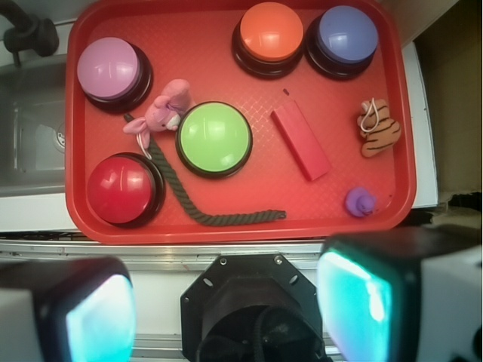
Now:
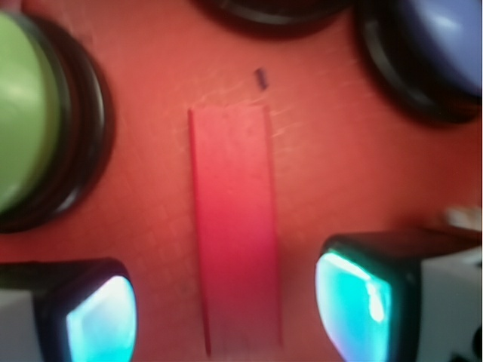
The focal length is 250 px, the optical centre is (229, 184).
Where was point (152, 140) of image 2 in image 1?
[261, 127]
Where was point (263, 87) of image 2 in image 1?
[288, 94]
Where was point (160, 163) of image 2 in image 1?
[267, 133]
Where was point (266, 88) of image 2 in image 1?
[289, 94]
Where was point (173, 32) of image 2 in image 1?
[250, 90]
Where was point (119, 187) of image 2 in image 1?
[258, 146]
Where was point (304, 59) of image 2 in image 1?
[296, 78]
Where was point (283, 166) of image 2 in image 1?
[306, 116]
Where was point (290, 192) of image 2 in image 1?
[313, 124]
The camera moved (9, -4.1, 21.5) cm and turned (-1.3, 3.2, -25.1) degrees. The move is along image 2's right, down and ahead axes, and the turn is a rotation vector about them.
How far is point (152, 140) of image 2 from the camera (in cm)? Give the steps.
Same point in image 1: (261, 127)
Lens distortion: small
Without the rotation = (261, 127) rotated by (1.3, -3.2, 25.1) degrees = (270, 138)
Parallax in x = 270 − 152 = 118 px
Pixels from centre = 270 − 229 = 41 px
Depth = (focal length × move right − pixels from centre × move ahead) / parallax = (250 × 9 − 41 × 21.5) / 118 = (2250 − 881.5) / 118 = 1368.5 / 118 = 11.6 cm
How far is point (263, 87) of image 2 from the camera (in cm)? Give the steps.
Same point in image 1: (288, 94)
Lens distortion: small
Without the rotation = (288, 94) rotated by (1.3, -3.2, 25.1) degrees = (308, 120)
Parallax in x = 308 − 263 = 45 px
Pixels from centre = 308 − 229 = 79 px
Depth = (focal length × move right − pixels from centre × move ahead) / parallax = (250 × 9 − 79 × 21.5) / 45 = (2250 − 1698.5) / 45 = 551.5 / 45 = 12.3 cm
